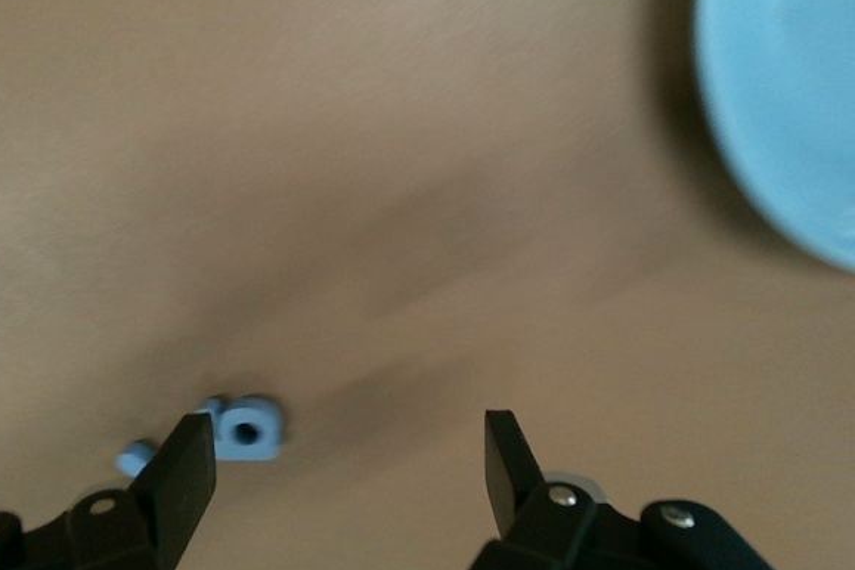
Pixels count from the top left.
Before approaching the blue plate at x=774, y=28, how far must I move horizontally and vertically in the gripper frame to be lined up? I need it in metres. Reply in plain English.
It's 0.149 m to the right and 0.123 m up in the gripper's frame.
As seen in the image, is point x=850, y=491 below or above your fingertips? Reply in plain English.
In the image, point x=850, y=491 is below the fingertips.
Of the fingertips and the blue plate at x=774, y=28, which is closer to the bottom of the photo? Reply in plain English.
The fingertips are closer to the bottom edge than the blue plate at x=774, y=28.
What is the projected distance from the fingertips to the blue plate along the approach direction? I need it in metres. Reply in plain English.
Approx. 0.050 m.
